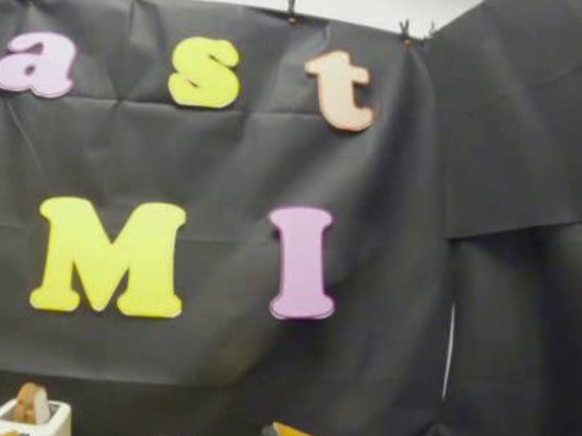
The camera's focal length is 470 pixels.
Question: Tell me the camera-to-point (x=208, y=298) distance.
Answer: 1.04 m

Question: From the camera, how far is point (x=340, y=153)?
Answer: 1.26 m

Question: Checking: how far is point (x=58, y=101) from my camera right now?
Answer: 1.12 m

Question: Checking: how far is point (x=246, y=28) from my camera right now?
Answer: 1.37 m

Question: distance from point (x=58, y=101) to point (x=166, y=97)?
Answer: 0.29 m

